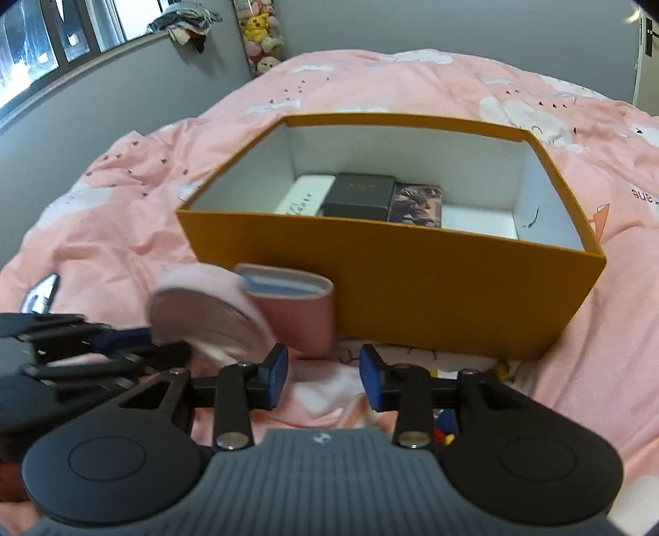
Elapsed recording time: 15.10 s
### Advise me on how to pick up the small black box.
Reach in from above and grip it gently by its opposite sides, without knocking the items on either side of it.

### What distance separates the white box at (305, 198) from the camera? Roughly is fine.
Depth: 35cm.

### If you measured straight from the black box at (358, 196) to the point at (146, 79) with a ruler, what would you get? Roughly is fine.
Estimated: 152cm.

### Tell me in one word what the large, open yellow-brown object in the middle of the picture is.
Box

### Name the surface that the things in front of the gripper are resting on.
A bed with pink bedding

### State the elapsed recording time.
The elapsed recording time is 15.10 s.

